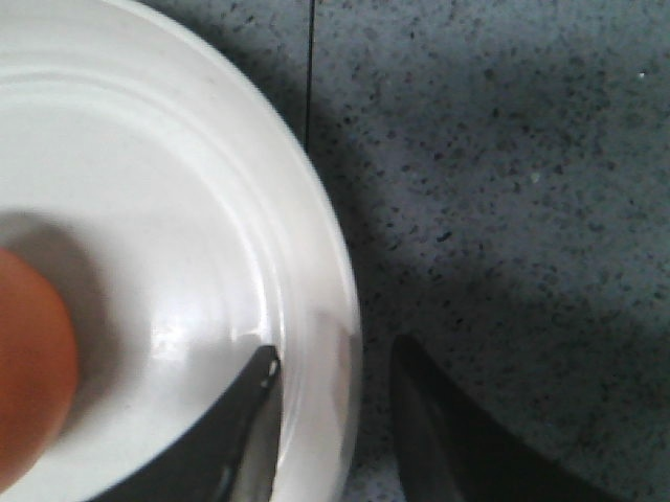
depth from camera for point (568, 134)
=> approximately 0.15 meters
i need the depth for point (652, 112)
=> approximately 0.15 meters
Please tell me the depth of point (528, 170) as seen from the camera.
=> approximately 0.15 meters
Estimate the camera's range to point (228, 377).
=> approximately 0.15 meters
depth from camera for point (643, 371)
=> approximately 0.15 meters
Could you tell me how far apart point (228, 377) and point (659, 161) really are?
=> approximately 0.14 meters
